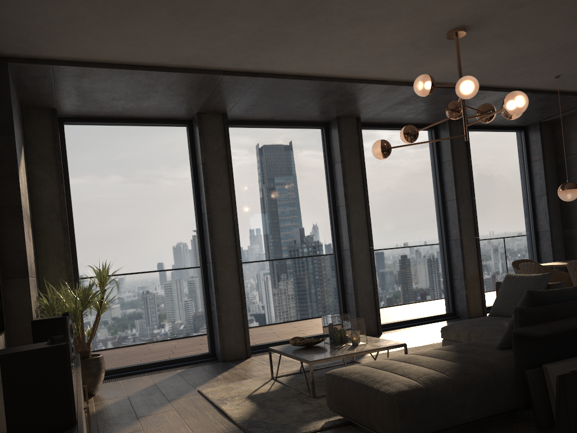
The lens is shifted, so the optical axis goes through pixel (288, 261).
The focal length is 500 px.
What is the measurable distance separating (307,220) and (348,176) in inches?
32.1

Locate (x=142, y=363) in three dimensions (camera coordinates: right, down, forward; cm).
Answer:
(-173, 120, 588)

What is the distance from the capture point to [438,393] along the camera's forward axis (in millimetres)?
2798

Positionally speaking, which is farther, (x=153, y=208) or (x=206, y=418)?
(x=153, y=208)

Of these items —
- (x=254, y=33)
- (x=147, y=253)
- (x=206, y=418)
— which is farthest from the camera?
(x=147, y=253)

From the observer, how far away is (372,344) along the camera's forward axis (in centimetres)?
436

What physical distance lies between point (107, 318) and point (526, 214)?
6834 mm

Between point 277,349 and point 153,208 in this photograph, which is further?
point 153,208

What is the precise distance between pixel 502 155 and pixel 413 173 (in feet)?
6.16

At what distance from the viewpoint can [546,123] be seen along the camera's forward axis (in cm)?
834

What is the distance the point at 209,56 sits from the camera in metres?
4.56

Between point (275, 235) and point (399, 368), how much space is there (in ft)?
12.3

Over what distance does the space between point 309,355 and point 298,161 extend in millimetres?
3408

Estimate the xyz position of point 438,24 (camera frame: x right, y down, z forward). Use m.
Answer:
(1.31, -2.08, 4.37)

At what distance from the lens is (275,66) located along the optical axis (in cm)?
493

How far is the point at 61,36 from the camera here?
12.9 feet

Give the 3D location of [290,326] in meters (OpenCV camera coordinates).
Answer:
(0.03, 0.86, 6.66)

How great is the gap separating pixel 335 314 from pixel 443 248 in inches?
142

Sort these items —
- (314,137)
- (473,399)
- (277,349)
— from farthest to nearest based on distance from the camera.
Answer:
(314,137)
(277,349)
(473,399)

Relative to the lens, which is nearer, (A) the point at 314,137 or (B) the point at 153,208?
(B) the point at 153,208

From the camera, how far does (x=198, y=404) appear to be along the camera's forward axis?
164 inches

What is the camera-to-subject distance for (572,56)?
549cm

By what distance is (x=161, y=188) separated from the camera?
6.06 meters
